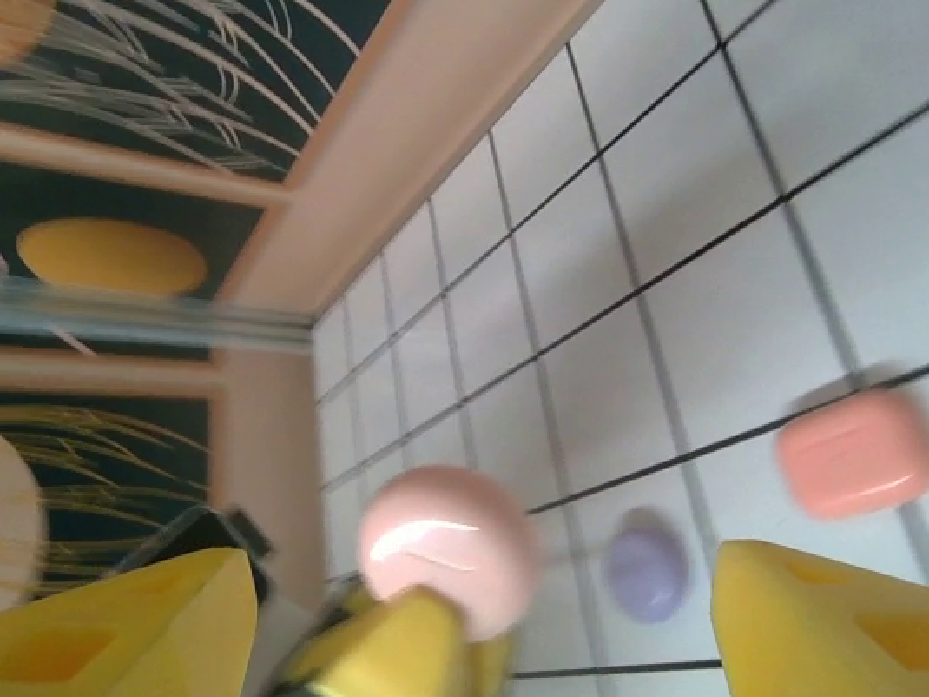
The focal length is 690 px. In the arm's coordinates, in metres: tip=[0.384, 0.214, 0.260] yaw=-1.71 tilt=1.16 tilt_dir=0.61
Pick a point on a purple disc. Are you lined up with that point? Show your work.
Purple disc: at (646, 567)
Going straight down, the gripper lands: right of the picture
Offset right in the picture ≈ -0.188 m
Offset up in the picture ≈ -0.016 m
Picture right, in the arm's axes = (cos(yaw), sin(yaw)) = (cos(-1.71), sin(-1.71)) = (-0.139, -0.990)
Picture up, in the arm's axes = (-sin(yaw), cos(yaw)) = (0.990, -0.139)
Move = offset right * picture right + offset up * picture up = -0.188 * (-0.139, -0.990) + (-0.016) * (0.990, -0.139) = (0.010, 0.188) m
New position = tip + move = (0.384, 0.214) + (0.010, 0.188) = (0.394, 0.402) m
Length of the move = sqrt(0.010^2 + 0.188^2) = 0.188 m
Lined up (within 0.02 m)? 0.188 >= 0.02, so no
